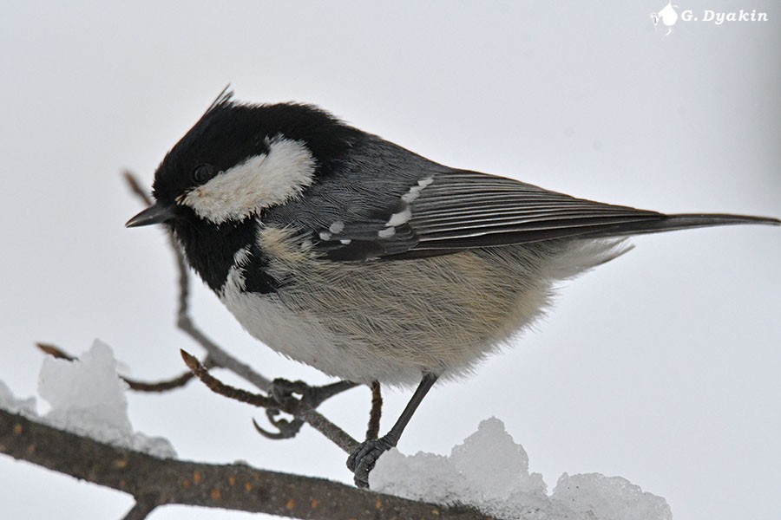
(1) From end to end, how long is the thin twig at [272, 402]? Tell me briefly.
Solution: My estimate is 0.032 m.
